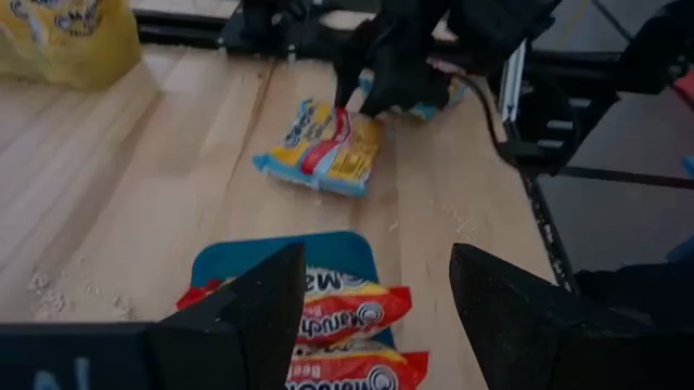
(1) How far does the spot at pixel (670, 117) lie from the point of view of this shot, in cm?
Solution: 224.0 cm, roughly.
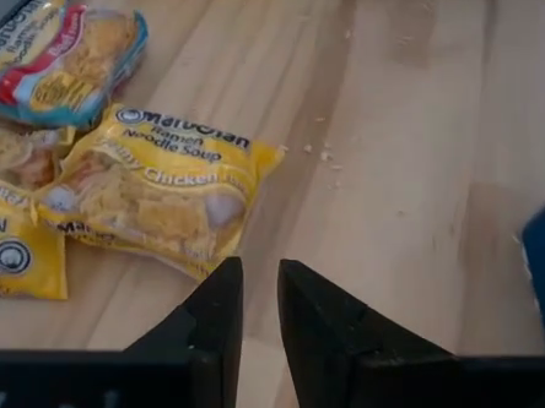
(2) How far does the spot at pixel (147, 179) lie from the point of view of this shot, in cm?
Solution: 23.3 cm, roughly.
